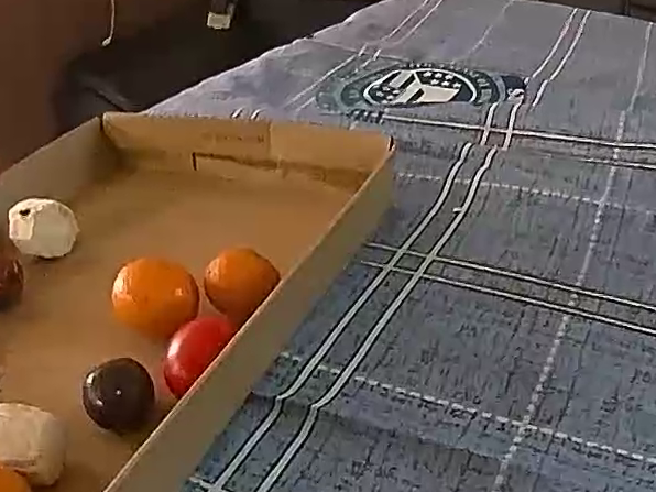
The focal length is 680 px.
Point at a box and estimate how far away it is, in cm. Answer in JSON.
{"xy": [184, 188], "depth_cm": 35.7}
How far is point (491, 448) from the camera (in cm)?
22.3
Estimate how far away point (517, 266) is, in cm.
30.7
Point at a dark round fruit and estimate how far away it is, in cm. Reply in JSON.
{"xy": [116, 392], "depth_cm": 21.2}
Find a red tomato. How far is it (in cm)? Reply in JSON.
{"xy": [201, 337], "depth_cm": 22.2}
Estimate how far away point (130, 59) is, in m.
1.331
